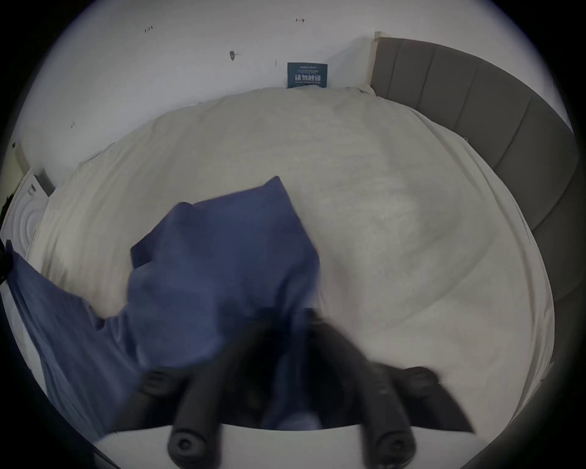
Estimate the distance that separates the spot at (345, 218) and the spot at (216, 184). (in cm) -> 14.1
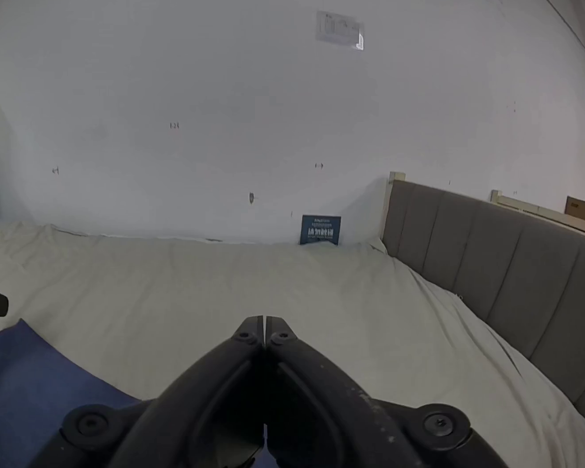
Estimate the distance that separates the spot at (143, 194) and the spot at (331, 150). (in cm) -> 83.0
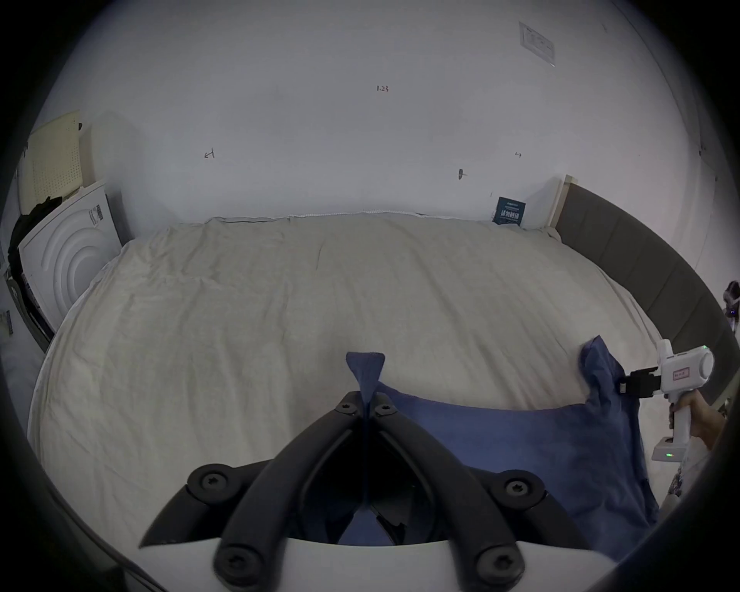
Estimate the distance that separates the spot at (187, 311) and the spot at (207, 230). (in cm) -> 42.0
